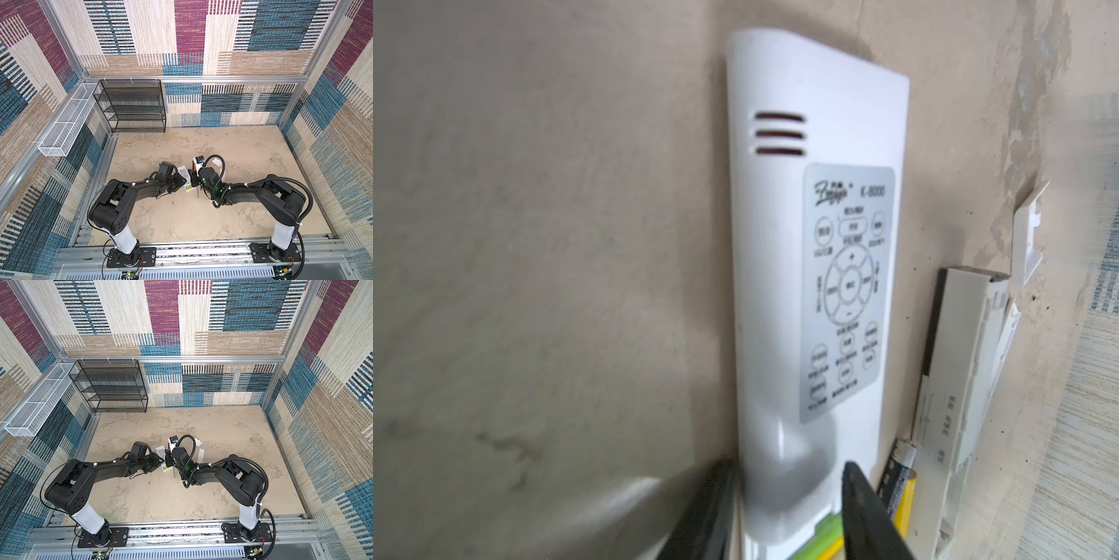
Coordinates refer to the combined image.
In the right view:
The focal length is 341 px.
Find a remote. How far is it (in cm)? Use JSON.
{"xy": [818, 288], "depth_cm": 8.2}
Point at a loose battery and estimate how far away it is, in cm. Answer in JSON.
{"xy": [899, 479], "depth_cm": 15.9}
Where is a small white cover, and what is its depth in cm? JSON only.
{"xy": [1028, 234], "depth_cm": 22.2}
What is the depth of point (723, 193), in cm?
7.9
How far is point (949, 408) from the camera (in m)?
0.159
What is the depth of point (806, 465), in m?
0.094
